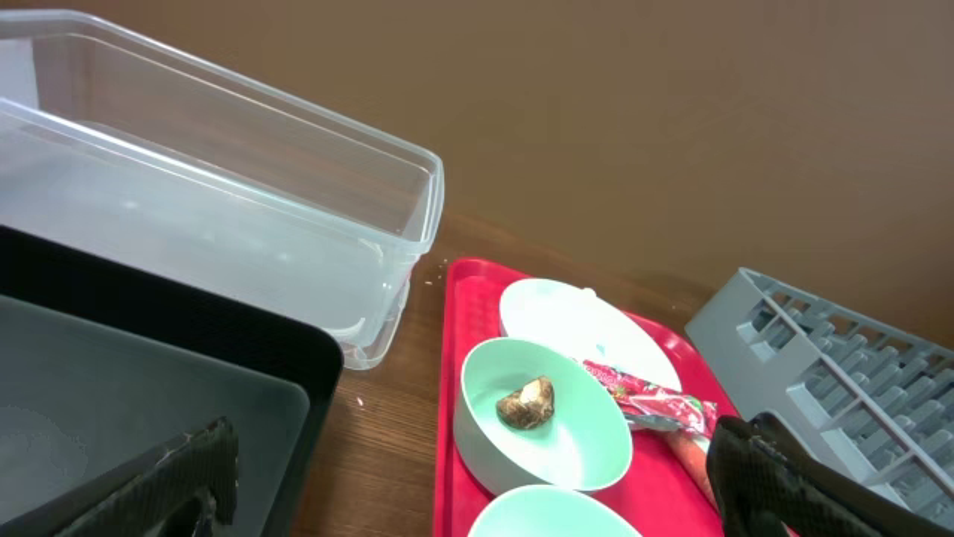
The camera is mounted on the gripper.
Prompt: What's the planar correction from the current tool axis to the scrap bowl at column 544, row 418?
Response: Go 47 mm right and 168 mm down.

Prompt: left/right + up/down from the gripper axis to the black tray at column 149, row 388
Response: It's 176 mm left and 98 mm down.

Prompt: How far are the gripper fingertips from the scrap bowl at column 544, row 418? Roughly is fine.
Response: I estimate 254 mm.

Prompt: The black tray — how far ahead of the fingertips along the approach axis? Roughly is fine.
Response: Looks like 132 mm.

